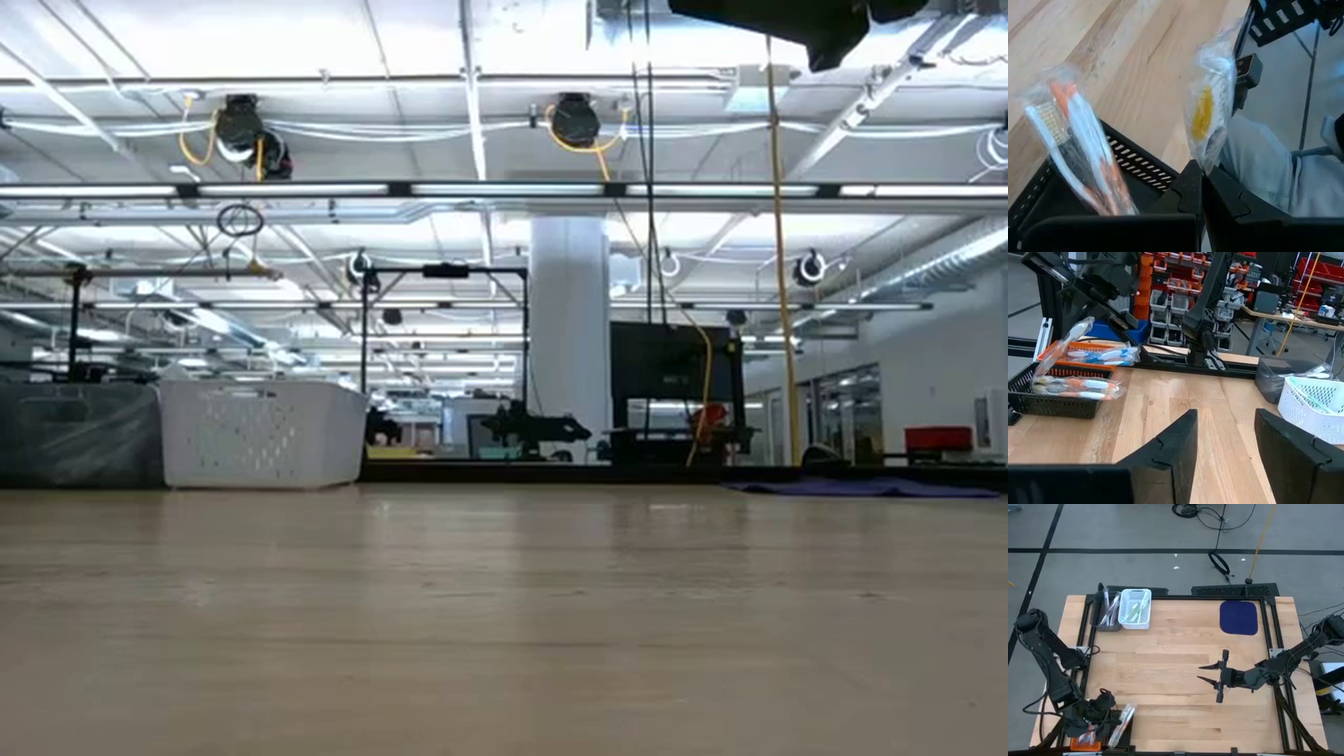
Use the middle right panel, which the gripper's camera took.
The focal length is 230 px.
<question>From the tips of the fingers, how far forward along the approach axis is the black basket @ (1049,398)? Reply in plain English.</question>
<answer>The approach depth from the fingertips to the black basket @ (1049,398) is about 24.2 centimeters.</answer>
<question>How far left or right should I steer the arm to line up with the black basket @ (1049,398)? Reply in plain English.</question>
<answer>The off-center distance of the black basket @ (1049,398) from the gripper centerline is 26.9 centimeters left.</answer>
